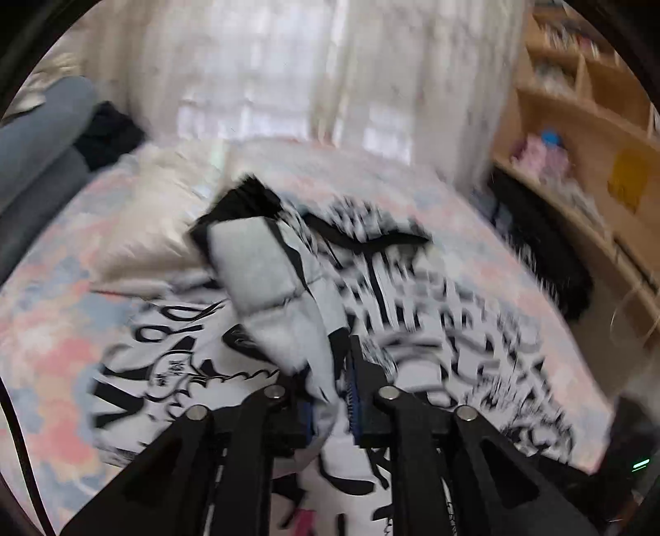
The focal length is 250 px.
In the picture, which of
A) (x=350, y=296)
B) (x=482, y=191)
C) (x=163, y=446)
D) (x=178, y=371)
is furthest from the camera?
(x=482, y=191)

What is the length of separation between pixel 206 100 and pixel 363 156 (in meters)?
0.86

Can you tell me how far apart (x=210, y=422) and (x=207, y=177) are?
1.353ft

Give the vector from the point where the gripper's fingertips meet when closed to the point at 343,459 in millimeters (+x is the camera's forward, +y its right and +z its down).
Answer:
(84, 14, 158)

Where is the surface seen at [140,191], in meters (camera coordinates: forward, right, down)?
(0.346, -0.344, -0.155)

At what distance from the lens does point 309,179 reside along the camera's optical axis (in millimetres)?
752

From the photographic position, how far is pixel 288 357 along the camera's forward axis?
0.248 feet

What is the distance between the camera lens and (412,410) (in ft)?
0.22

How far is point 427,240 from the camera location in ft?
1.80

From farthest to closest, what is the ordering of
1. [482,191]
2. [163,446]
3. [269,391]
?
[482,191] > [269,391] > [163,446]

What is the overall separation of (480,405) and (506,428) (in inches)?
2.54

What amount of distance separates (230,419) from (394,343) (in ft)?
1.05

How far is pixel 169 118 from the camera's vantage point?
900mm

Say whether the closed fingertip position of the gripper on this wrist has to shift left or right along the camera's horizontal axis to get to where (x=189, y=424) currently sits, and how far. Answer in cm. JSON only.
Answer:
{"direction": "left", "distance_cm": 4.2}

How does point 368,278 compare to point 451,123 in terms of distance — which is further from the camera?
point 451,123

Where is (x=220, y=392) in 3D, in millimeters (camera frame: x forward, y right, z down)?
(243, -122, 131)

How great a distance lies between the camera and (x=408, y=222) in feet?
2.17

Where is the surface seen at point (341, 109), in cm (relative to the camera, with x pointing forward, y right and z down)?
(108.7, 5.9, -84.4)

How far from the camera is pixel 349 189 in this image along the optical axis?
0.75m

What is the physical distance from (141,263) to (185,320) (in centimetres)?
13.0

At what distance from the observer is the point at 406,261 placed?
0.51 meters

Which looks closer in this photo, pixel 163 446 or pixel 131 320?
pixel 163 446

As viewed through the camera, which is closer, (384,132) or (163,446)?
(163,446)

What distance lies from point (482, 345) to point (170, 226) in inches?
21.37

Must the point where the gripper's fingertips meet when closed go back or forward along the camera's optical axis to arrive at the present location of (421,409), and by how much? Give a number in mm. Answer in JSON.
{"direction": "back", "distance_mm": 62}

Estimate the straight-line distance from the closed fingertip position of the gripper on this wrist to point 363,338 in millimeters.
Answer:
233

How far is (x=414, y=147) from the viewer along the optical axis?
1.23 metres
